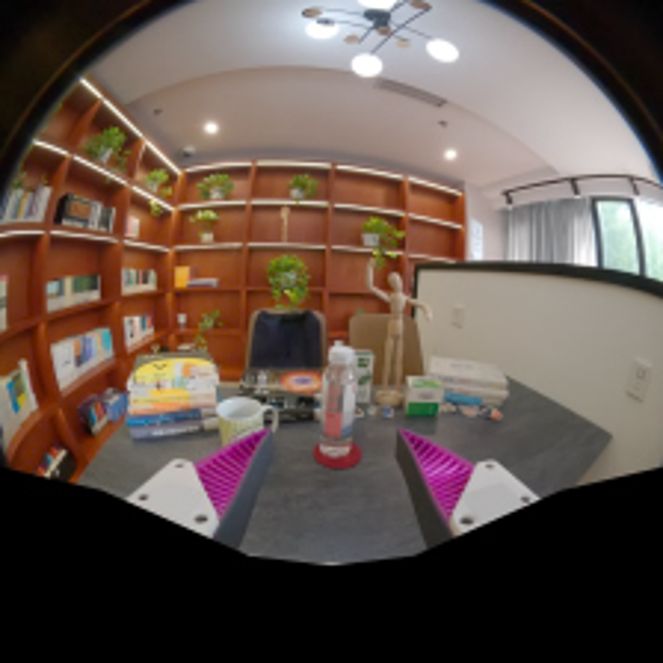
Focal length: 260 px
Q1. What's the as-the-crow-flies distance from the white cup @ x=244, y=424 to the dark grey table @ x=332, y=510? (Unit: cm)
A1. 18.5

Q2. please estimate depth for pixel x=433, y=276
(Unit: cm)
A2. 136.1

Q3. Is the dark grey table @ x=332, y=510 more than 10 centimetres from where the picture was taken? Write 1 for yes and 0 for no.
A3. 1

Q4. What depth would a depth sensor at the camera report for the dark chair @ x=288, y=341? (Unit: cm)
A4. 116.1

